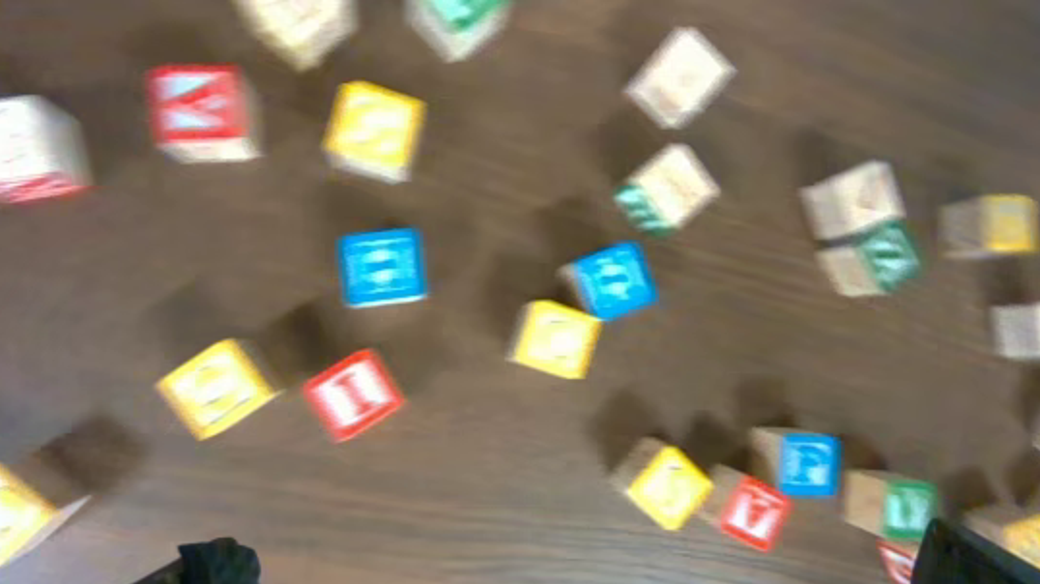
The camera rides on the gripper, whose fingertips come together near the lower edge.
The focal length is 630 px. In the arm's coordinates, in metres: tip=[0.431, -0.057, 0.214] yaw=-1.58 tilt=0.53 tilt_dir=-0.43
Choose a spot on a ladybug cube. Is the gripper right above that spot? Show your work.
Ladybug cube: at (14, 138)
Where the gripper would land: (460, 426)
Offset right in the picture ≈ -0.175 m
Offset up in the picture ≈ 0.115 m
Picture right, in the arm's axes = (cos(yaw), sin(yaw)) = (cos(-1.58), sin(-1.58)) = (-0.009, -1.000)
Picture up, in the arm's axes = (-sin(yaw), cos(yaw)) = (1.000, -0.009)
Move = offset right · picture right + offset up · picture up = -0.175 · (-0.009, -1.000) + 0.115 · (1.000, -0.009) = (0.117, 0.174) m
New position = tip + move = (0.431, -0.057) + (0.117, 0.174) = (0.548, 0.117) m
Distance to move = √(0.117² + 0.174²) = 0.210 m
Lined up (within 0.02 m)? 0.210 ≥ 0.02, so no
